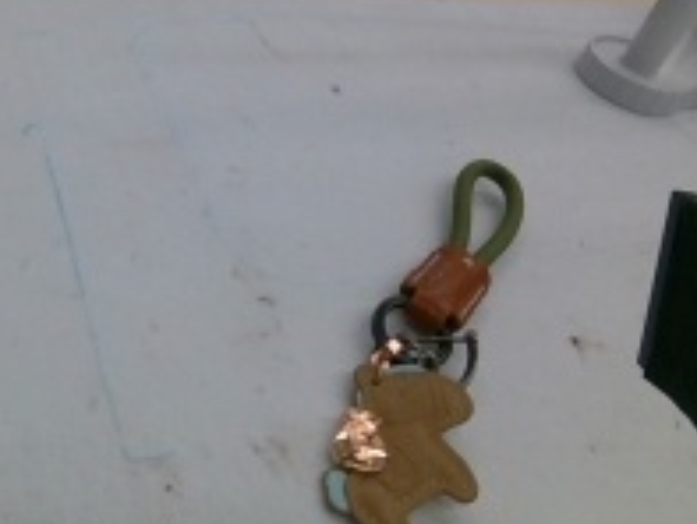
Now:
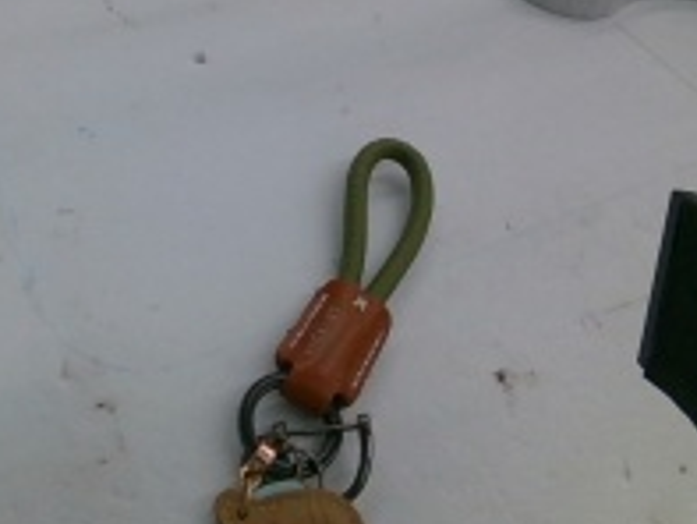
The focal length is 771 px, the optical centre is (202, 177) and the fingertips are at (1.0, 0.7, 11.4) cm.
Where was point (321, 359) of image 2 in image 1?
[436, 293]
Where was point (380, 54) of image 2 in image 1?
[479, 109]
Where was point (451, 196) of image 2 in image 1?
[535, 215]
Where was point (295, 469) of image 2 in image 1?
[416, 360]
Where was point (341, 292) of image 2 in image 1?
[452, 253]
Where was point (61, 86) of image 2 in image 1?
[229, 89]
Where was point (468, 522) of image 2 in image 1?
[549, 430]
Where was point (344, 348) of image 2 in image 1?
[454, 290]
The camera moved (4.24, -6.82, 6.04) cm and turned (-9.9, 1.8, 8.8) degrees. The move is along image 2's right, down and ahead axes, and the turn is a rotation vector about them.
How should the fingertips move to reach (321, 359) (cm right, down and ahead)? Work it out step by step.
In image 1: (436, 293)
Lens distortion: small
Corrected for the turn = (436, 293) rotated by (9.9, -1.8, -8.8) degrees = (413, 124)
Parallax in y = 124 - 359 = -235 px
Pixels from centre = 124 - 177 = -53 px
Depth = (focal length * move down - pixels from centre * move ahead) / parallax = (771 * (-6.82) - (-53) * 6.04) / (-235) = (-5258.22 - (-320.12)) / (-235) = -4938.1 / (-235) = 21.0 cm
Right of the camera = (x - centre x) * depth / focal length = (321 - 202) * 21.0 / 771 = 3.2 cm
Down from the camera = (y - centre y) * depth / focal length = (359 - 177) * 21.0 / 771 = 5.0 cm
From the fingertips = (right, down, depth) - fingertips = (3.2, 5.0, 21.0) - (1.0, 0.7, 11.4) = (2.2, 4.3, 9.6) cm
Between the fingers? no
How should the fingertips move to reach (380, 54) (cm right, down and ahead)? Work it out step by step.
In image 1: (479, 109)
Lens distortion: small
Corrected for the turn = (479, 109) rotated by (9.9, -1.8, -8.8) degrees = (437, -68)
Parallax in y = -68 - 54 = -122 px
Pixels from centre = -68 - 177 = -245 px
Depth = (focal length * move down - pixels from centre * move ahead) / parallax = (771 * (-6.82) - (-245) * 6.04) / (-122) = (-5258.22 - (-1479.8)) / (-122) = -3778.42 / (-122) = 31.0 cm
Right of the camera = (x - centre x) * depth / focal length = (380 - 202) * 31.0 / 771 = 7.2 cm
Down from the camera = (y - centre y) * depth / focal length = (54 - 177) * 31.0 / 771 = -4.9 cm
From the fingertips = (right, down, depth) - fingertips = (7.2, -4.9, 31.0) - (1.0, 0.7, 11.4) = (6.2, -5.6, 19.6) cm
Between the fingers? no
